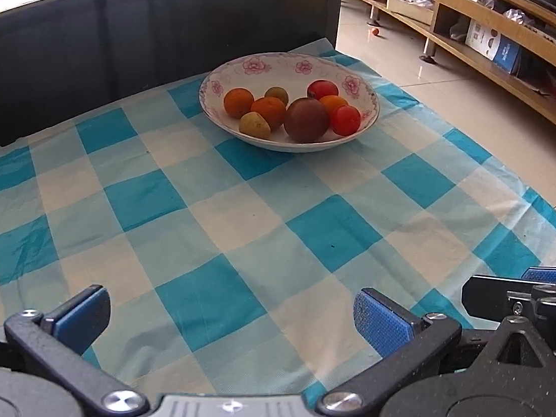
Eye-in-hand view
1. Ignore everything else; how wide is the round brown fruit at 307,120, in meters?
It's about 0.041m across.
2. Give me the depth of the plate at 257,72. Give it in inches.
The depth is 16.3in.
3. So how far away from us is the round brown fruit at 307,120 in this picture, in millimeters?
The round brown fruit at 307,120 sits about 321mm away.
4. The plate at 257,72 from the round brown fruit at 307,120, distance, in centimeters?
I'd say 12.6cm.
